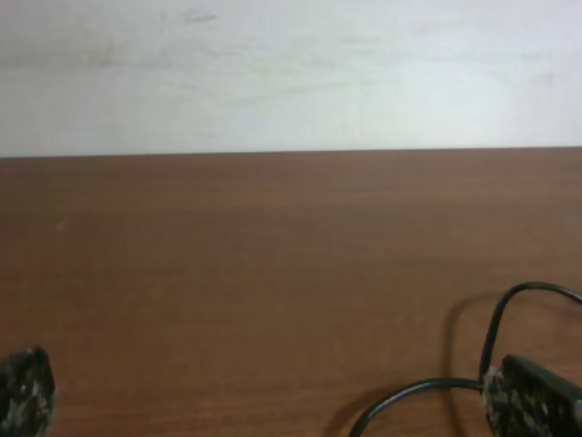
<question>Is the point at (323, 3) nearer to the point the photo was taken from than the point at (438, 412)? Yes or no?</question>
<answer>no</answer>
<question>Calculate the distance from the point at (34, 291) to the point at (323, 3). In m, please.</question>
<answer>0.43 m</answer>
<question>checking depth order, the point at (6, 407) or the point at (36, 12) nearer the camera?</question>
<answer>the point at (6, 407)</answer>
<question>What's the depth to the point at (34, 291) (m)?</question>
<answer>0.37 m</answer>
